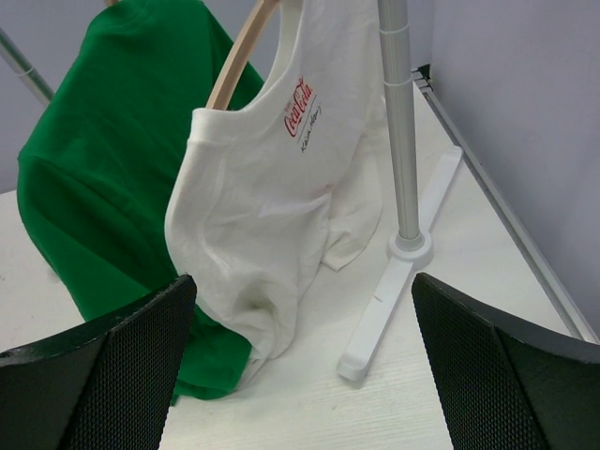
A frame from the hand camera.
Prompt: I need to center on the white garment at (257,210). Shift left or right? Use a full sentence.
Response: With the gripper as reference, the white garment at (257,210) sits to the left.

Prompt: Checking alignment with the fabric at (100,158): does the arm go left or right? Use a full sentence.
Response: With the gripper as reference, the fabric at (100,158) sits to the left.

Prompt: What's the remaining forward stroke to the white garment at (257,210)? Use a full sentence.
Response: Depth-wise, along the approach, the white garment at (257,210) lies in front of the fingers by 14.8 cm.

